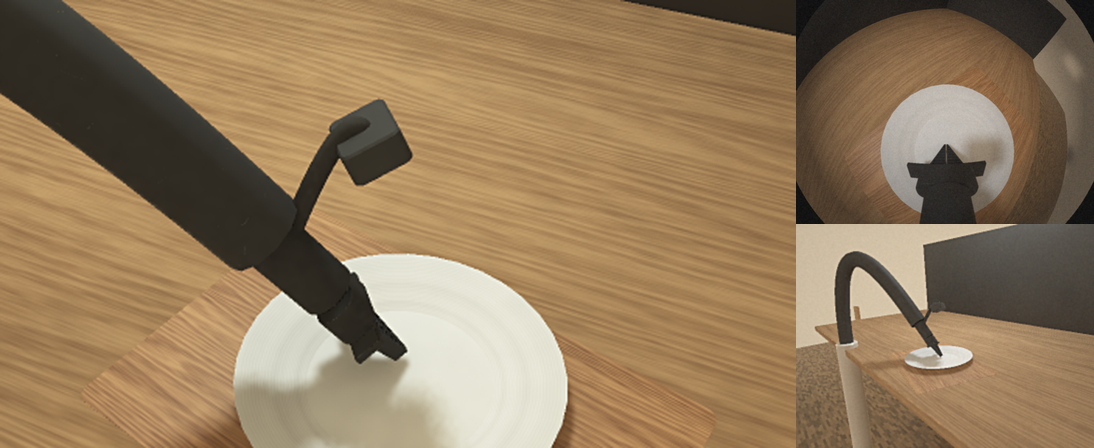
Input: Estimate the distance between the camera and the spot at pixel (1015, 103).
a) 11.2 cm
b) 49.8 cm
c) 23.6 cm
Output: c
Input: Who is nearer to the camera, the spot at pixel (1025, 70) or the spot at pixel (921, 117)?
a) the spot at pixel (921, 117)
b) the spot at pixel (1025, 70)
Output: a
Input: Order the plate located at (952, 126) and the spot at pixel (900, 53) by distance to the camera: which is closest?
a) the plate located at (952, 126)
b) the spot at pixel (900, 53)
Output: a
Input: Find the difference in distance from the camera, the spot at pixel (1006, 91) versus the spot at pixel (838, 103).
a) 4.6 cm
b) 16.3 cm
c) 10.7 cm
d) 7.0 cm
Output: c
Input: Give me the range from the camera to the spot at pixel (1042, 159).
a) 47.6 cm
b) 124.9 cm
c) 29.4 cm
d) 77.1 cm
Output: b
